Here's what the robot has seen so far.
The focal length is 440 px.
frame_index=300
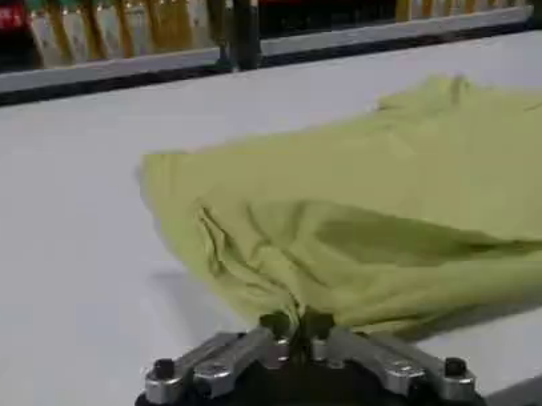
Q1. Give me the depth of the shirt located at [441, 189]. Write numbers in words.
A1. Three hundred seventy-one millimetres.

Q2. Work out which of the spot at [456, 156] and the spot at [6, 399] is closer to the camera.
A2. The spot at [6, 399].

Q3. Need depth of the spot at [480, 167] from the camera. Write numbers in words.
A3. Four hundred millimetres.

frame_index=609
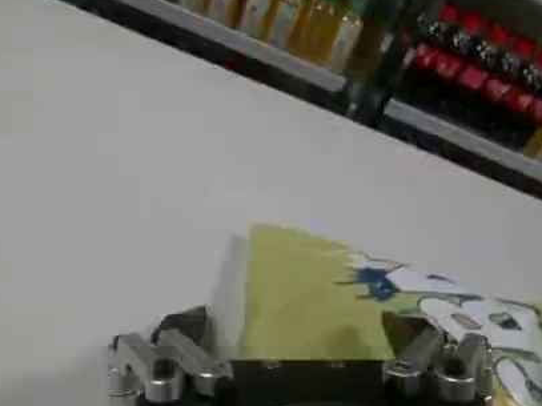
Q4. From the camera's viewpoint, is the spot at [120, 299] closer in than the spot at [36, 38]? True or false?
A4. True.

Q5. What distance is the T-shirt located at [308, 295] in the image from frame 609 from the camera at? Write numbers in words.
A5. Two hundred fifty-eight millimetres.

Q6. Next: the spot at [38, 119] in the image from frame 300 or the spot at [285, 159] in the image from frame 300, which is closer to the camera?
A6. The spot at [285, 159] in the image from frame 300.

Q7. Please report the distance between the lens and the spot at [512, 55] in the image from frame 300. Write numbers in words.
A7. Seven hundred twenty-three millimetres.

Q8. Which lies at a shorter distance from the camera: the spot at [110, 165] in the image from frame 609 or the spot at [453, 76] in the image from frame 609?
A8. The spot at [110, 165] in the image from frame 609.

